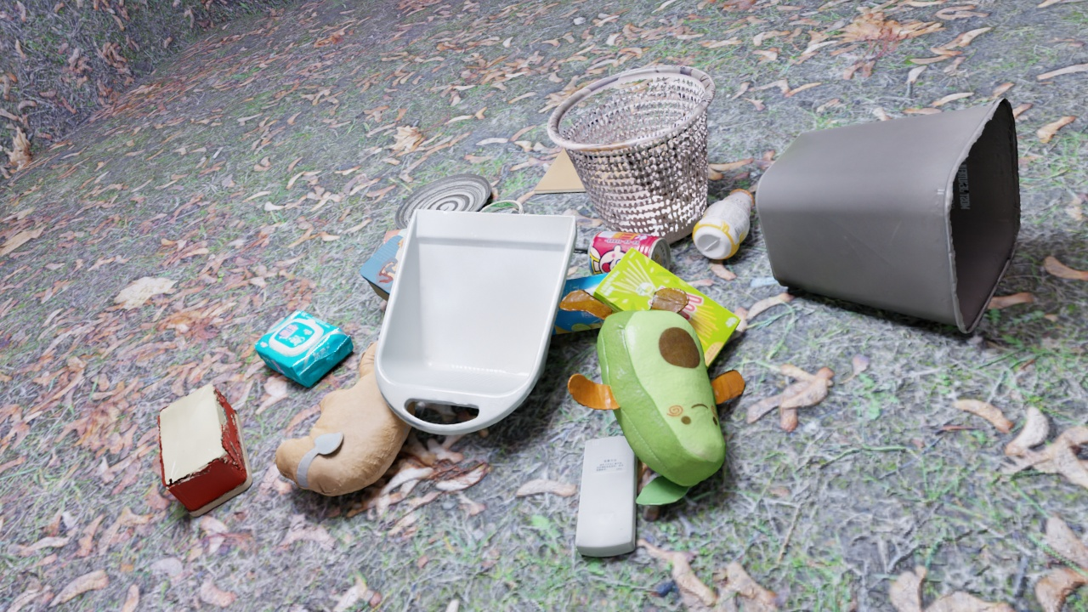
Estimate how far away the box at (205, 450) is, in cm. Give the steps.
Endpoints: (205, 385), (205, 513)
Physical size: about 16.3 cm
Size in the image = 513 - 385 = 128 px
Focal length: about 780 px
Depth = focal length * physical size / size in the image = 780 * 16.3 / 128 = 99.3 cm
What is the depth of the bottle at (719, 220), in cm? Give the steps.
Endpoints: (749, 192), (703, 255)
Physical size: about 10.4 cm
Size in the image = sqrt((749 - 703)^2 + (255 - 192)^2) = 78 px
Depth = focal length * physical size / size in the image = 780 * 10.4 / 78 = 104.0 cm
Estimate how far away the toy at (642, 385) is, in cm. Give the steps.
Endpoints: (653, 310), (653, 505)
Physical size: about 20.0 cm
Size in the image = 505 - 310 = 195 px
Depth = focal length * physical size / size in the image = 780 * 20.0 / 195 = 80.0 cm
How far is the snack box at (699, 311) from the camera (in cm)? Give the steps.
Endpoints: (610, 270), (725, 343)
Physical size: about 15.8 cm
Size in the image = sqrt((725 - 610)^2 + (343 - 270)^2) = 136 px
Depth = focal length * physical size / size in the image = 780 * 15.8 / 136 = 90.6 cm
